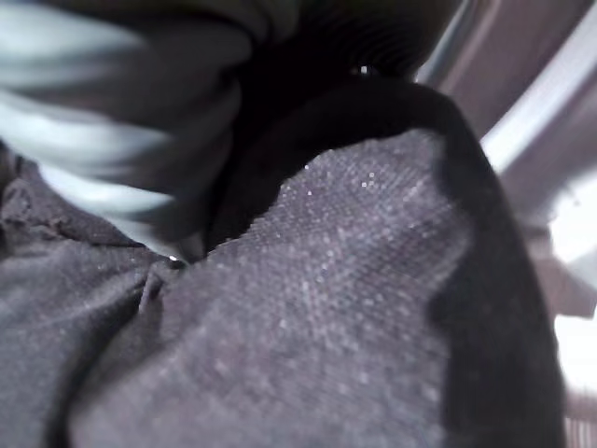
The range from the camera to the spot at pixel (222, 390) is 6.6 centimetres.
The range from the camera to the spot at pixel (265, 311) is 7.0 centimetres.
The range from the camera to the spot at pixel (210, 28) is 5.2 centimetres.
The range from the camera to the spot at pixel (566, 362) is 29.7 centimetres.
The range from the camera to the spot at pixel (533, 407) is 7.1 centimetres.
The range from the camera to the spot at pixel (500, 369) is 7.0 centimetres.
